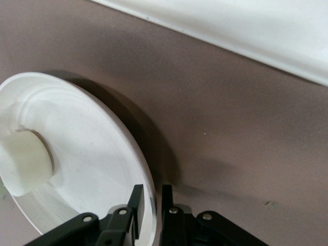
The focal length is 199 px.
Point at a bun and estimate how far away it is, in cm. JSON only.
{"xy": [23, 162], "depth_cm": 18.8}
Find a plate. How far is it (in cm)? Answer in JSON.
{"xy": [91, 154], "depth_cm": 17.9}
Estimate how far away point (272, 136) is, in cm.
12.0
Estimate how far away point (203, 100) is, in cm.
13.1
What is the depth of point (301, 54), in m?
0.099
